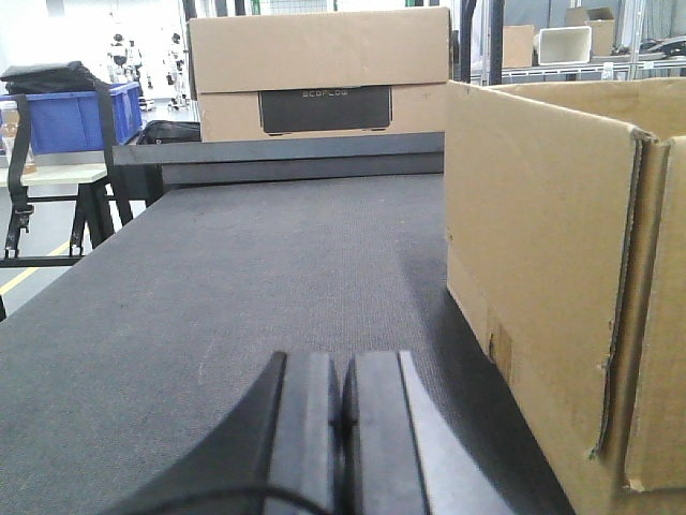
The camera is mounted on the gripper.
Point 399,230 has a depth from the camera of 71.0 cm.
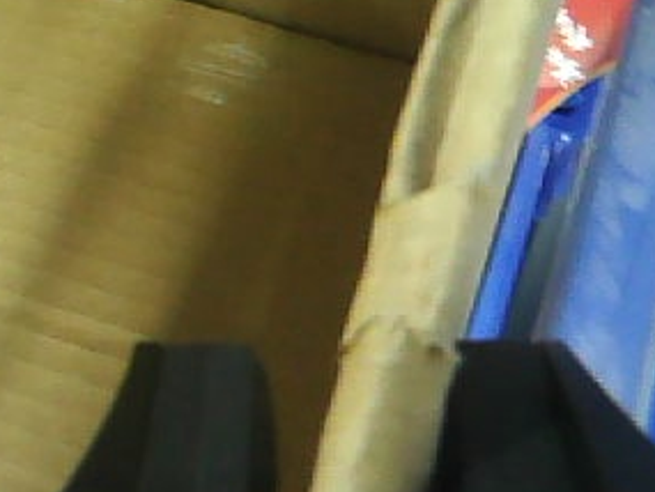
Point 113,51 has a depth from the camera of 35.0 cm.
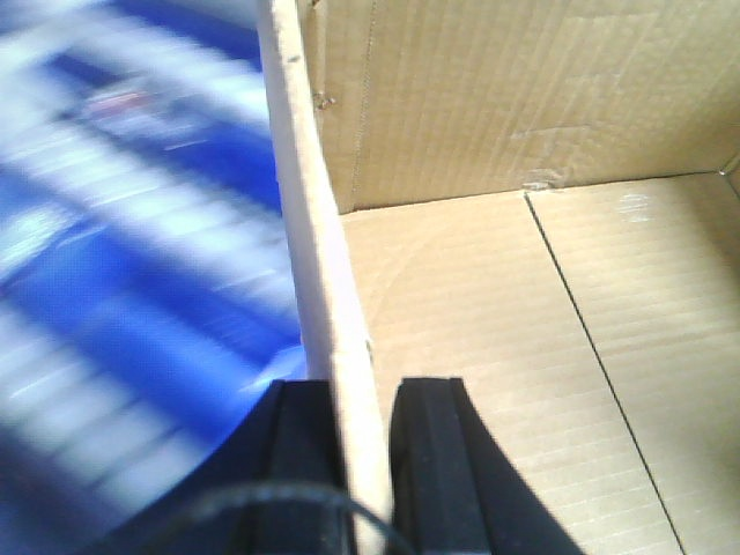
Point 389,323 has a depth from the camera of 31.6 cm.
